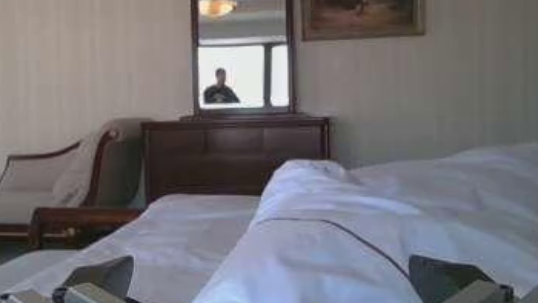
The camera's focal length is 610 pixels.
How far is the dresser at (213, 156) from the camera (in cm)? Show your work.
Physical size ≈ 114.2 cm
Edges: (145, 161), (329, 148)
Size in pixels = sqrt((329 - 145)^2 + (161 - 148)^2) = 184 px
Distance from the camera = focal length * physical size / size in pixels = 610 * 114.2 / 184 = 378.6 cm
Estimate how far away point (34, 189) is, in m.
4.28
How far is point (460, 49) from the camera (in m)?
3.90
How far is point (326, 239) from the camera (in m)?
0.68
